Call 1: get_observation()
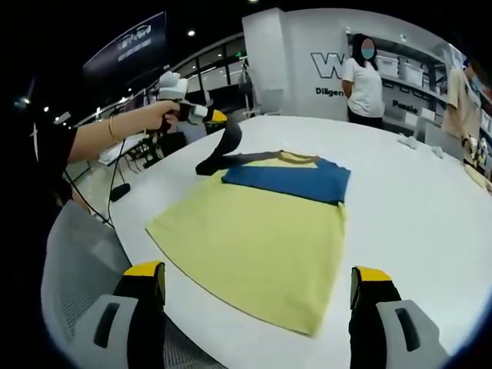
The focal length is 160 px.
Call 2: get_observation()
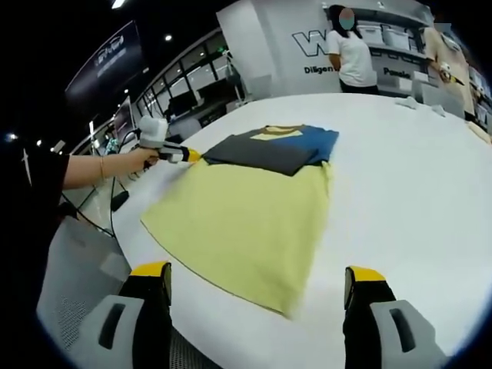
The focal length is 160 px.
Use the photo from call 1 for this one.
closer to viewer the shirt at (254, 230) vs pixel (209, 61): The shirt at (254, 230).
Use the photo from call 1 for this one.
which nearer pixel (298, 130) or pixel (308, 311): Pixel (308, 311).
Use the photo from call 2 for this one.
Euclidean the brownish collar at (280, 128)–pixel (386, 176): 33 centimeters.
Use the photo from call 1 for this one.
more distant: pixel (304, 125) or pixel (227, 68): Pixel (227, 68).
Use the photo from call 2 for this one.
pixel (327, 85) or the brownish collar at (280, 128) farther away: Pixel (327, 85).
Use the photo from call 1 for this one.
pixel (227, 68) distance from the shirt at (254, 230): 409 centimeters.
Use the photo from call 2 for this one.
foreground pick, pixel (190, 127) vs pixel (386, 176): Pixel (386, 176).
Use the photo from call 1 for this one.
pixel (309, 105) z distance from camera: 230 centimeters.
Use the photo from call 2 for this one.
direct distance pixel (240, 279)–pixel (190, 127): 242 centimeters.
